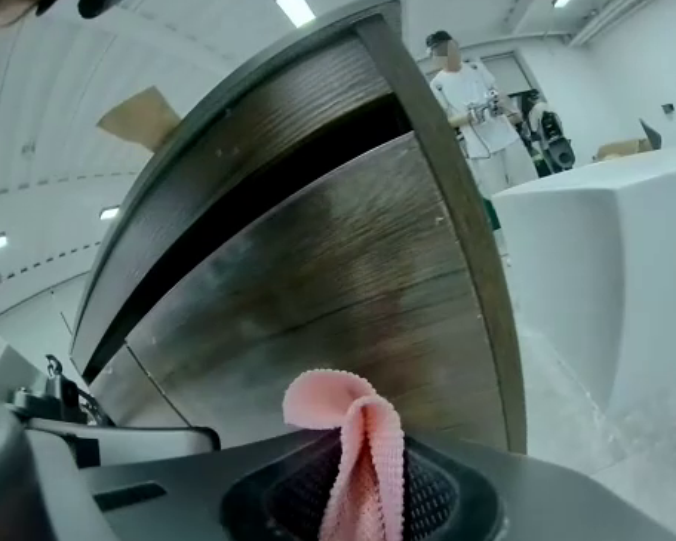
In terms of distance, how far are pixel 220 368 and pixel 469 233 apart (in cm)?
22.3

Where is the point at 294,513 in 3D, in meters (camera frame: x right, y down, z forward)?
(-0.018, 0.080, 0.049)

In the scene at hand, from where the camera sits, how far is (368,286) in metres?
0.133

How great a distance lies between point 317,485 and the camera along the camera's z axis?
0.197ft

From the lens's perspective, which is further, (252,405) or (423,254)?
(252,405)

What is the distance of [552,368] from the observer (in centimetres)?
49.9

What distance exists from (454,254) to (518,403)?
133 millimetres

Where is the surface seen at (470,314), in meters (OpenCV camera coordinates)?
(0.080, 0.025, 0.120)

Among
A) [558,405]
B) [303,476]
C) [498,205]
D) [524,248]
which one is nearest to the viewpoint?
[303,476]

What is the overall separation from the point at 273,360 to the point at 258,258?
0.261 feet

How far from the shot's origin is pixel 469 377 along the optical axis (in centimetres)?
12.8

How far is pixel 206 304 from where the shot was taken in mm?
168

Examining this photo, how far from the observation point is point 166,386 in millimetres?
222

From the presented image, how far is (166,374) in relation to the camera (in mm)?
214

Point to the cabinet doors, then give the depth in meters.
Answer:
[335,291], 0.138 meters

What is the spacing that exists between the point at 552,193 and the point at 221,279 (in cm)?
68.3

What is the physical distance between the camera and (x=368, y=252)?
12.8 cm

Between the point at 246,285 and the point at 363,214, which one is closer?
the point at 363,214

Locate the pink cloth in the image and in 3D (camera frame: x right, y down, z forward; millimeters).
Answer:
(362, 475), at (8, 84, 69)
